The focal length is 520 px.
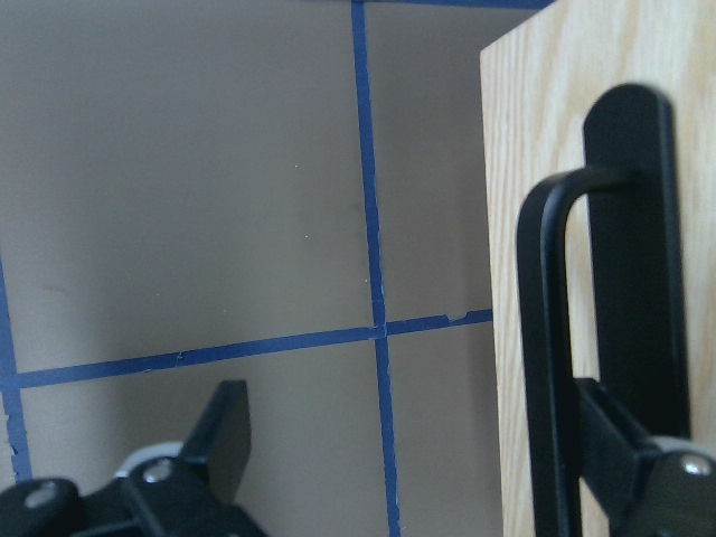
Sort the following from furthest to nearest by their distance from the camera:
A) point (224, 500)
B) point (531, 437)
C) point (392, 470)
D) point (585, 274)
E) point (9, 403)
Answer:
point (392, 470) → point (9, 403) → point (585, 274) → point (531, 437) → point (224, 500)

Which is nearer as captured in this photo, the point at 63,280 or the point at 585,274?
the point at 585,274

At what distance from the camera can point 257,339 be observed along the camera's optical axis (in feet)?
1.178

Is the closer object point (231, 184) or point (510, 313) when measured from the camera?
point (510, 313)

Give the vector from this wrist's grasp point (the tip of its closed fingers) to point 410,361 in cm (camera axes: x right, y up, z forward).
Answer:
(2.1, -3.2, 23.2)

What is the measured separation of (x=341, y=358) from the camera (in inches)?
14.82

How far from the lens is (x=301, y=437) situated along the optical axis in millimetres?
373

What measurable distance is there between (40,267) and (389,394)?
9.69 inches

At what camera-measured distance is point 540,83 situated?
21.2cm

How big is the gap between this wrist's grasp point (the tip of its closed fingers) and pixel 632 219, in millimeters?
93

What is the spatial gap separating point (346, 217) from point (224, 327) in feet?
0.368

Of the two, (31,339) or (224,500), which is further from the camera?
(31,339)

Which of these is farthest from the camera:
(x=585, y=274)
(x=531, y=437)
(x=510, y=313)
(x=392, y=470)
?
(x=392, y=470)

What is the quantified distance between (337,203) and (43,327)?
0.202 m

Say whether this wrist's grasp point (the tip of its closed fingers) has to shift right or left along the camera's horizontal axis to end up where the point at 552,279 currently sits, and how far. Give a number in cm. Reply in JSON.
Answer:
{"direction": "right", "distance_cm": 3.8}

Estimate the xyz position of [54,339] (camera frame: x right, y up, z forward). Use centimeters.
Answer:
(-19.5, -4.5, 32.5)

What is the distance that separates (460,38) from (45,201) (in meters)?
0.300

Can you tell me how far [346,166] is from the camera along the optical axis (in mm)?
367

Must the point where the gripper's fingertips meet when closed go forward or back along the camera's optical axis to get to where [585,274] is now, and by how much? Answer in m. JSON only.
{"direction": "forward", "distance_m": 0.034}

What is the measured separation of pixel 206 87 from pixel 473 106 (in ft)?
0.624

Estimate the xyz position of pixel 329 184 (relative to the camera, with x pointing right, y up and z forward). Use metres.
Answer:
(-0.026, 0.058, 0.365)

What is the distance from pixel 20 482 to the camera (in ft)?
1.068

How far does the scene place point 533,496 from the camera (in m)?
0.150

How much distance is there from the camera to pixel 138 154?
33.0 cm

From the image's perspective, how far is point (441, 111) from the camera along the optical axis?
0.383 meters

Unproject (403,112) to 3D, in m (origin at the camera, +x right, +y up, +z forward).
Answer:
(0.026, 0.111, 0.375)

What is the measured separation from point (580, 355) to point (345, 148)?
0.741ft
